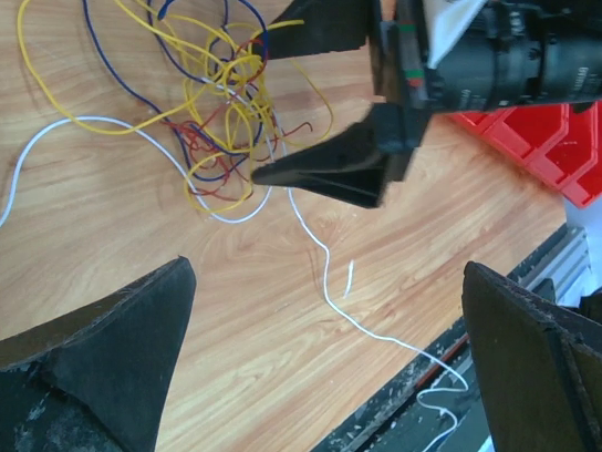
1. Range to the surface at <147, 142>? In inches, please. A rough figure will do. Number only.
12
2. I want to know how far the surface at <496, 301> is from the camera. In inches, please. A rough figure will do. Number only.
5
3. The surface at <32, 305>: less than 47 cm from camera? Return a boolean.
true
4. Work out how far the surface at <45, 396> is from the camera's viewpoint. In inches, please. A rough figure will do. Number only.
3
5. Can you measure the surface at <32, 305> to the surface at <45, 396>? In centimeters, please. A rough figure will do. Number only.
21
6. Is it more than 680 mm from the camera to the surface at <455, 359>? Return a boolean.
false
